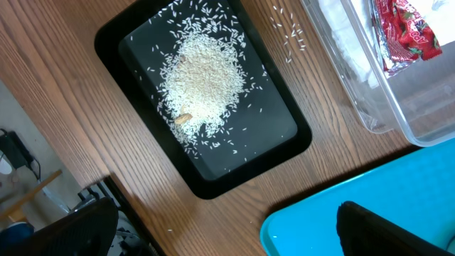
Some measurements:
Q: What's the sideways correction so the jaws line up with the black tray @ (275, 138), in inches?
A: Right 2.8 in
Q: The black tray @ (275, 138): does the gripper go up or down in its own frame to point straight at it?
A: Down
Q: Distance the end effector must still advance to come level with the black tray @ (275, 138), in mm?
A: 235 mm
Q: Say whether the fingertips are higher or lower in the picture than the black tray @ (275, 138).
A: Lower
